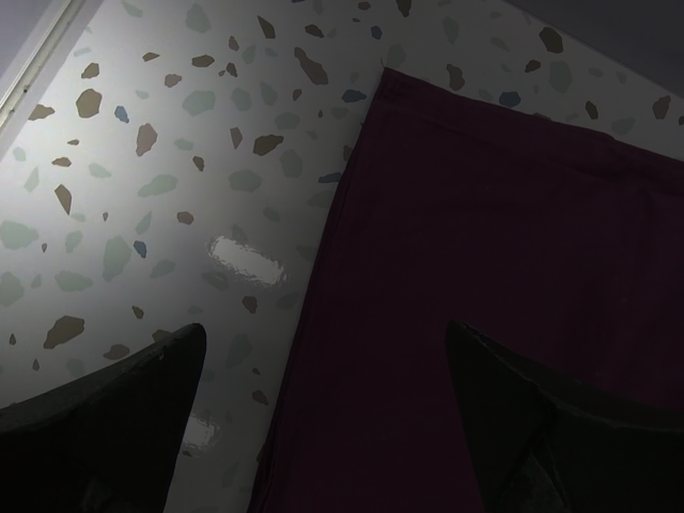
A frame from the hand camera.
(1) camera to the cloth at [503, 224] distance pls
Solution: 0.274 meters.
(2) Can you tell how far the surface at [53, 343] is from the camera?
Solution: 0.238 meters.
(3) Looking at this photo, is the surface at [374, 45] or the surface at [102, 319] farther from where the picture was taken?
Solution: The surface at [374, 45].
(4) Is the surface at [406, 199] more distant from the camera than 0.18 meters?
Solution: Yes.
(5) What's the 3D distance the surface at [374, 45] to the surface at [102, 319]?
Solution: 0.244 meters.
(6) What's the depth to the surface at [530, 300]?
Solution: 0.270 meters.
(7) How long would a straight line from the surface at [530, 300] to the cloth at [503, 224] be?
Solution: 0.052 meters.
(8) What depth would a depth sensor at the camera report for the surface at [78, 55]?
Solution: 0.257 meters.
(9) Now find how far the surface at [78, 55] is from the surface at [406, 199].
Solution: 0.225 meters.
